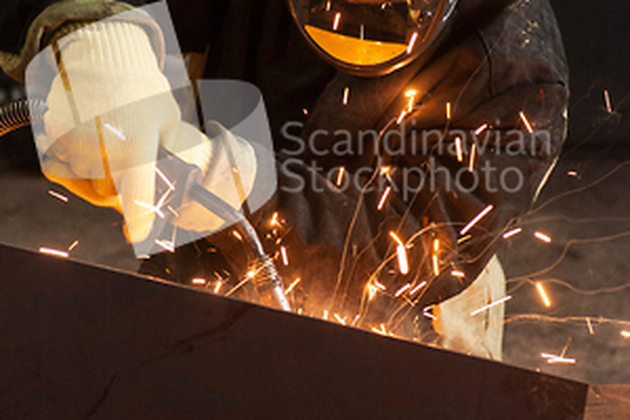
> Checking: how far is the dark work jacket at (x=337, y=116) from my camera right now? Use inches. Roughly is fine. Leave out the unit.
63
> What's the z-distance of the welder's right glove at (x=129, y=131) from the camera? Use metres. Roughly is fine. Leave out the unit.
1.33
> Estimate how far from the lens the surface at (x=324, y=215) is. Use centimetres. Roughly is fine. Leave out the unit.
146
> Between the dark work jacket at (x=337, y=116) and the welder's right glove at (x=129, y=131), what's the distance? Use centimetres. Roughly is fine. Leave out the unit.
35
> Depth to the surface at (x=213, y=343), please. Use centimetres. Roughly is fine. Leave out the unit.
115
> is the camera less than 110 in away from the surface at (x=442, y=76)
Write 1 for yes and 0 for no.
1
